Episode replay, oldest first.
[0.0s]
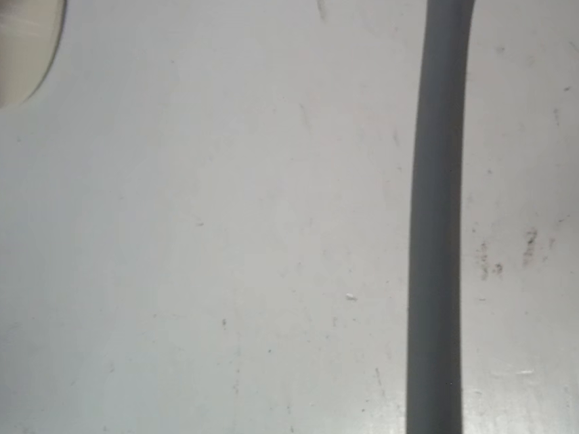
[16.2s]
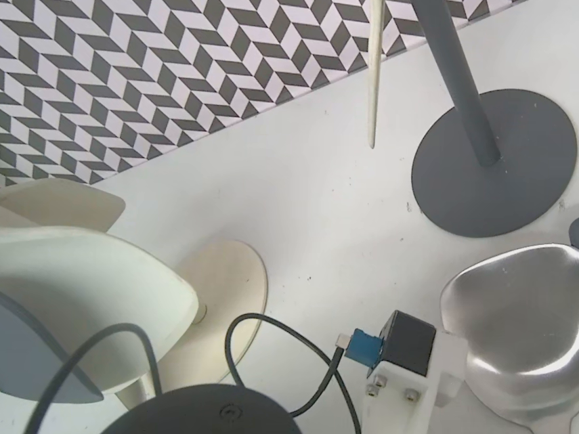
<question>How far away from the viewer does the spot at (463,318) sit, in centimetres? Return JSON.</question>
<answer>{"answer_cm": 29.4}</answer>
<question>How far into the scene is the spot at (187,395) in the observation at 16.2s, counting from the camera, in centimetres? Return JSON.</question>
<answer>{"answer_cm": 14.4}</answer>
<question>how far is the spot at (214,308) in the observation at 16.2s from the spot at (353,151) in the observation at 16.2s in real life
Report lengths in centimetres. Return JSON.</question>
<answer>{"answer_cm": 18.5}</answer>
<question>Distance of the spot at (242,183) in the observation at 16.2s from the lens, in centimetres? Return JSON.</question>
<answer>{"answer_cm": 49.7}</answer>
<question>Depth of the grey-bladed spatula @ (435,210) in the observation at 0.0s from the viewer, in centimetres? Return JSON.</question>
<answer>{"answer_cm": 7.5}</answer>
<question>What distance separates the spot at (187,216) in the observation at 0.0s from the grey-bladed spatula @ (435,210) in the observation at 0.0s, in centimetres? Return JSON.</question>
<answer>{"answer_cm": 17.9}</answer>
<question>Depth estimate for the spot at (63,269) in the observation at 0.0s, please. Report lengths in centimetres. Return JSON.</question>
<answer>{"answer_cm": 30.2}</answer>
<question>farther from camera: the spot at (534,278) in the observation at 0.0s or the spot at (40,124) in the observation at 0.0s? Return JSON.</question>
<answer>{"answer": "spot at (40,124) in the observation at 0.0s"}</answer>
